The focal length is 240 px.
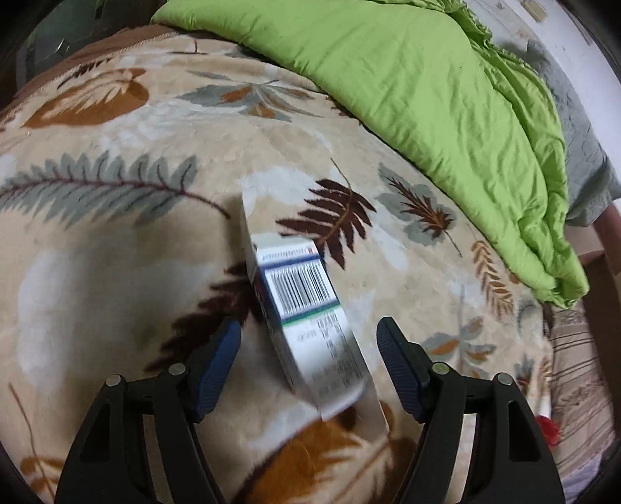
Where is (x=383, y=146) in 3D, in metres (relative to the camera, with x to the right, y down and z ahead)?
(0.110, -0.167, 0.316)

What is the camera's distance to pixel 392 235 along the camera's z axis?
0.221 meters

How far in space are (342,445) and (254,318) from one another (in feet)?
0.315

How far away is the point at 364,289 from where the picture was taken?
0.571 feet

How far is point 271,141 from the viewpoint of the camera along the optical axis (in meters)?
0.181

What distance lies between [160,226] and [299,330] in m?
0.098

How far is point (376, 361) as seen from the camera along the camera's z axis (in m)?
0.151

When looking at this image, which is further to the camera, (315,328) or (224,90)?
(224,90)

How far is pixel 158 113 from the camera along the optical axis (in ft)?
0.502

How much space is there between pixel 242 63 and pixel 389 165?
0.834 ft

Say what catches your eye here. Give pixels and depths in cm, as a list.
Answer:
- white carton (307, 309): 10.7 cm
- leaf-print blanket (117, 240): 10.3 cm

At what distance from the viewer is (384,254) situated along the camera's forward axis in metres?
0.202

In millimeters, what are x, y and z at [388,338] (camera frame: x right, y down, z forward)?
(36, 36, 100)

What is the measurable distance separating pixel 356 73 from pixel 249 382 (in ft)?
1.284

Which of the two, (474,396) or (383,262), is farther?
(383,262)

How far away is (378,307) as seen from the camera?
0.567ft

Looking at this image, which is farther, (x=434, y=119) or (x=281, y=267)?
(x=434, y=119)

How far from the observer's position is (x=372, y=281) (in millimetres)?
182
